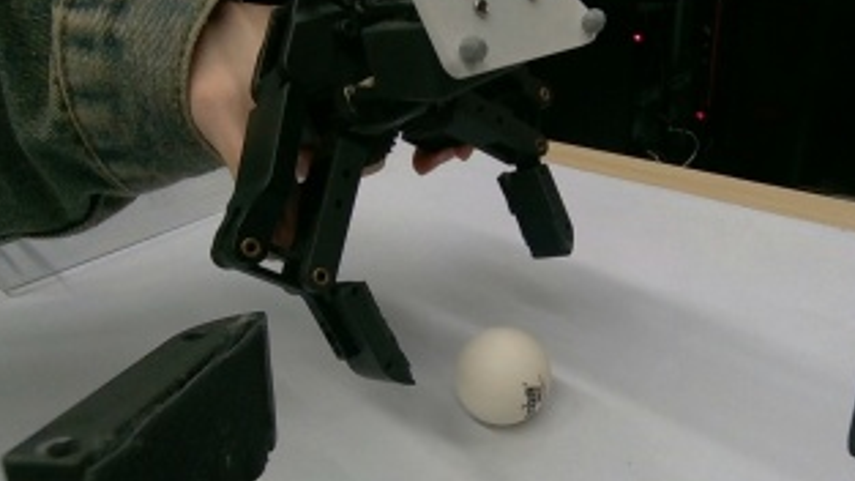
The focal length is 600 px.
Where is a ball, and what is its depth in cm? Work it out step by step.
Position in the image: (506, 375)
Edges: (503, 329), (503, 427)
Apparent span = 427 − 329 = 98 px
Real span ≈ 3.9 cm
Distance = focal length × real span ÷ apparent span = 600 × 3.9 ÷ 98 = 23.9 cm
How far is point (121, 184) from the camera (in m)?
0.238
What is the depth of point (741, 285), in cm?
32.6
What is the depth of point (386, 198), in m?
0.474
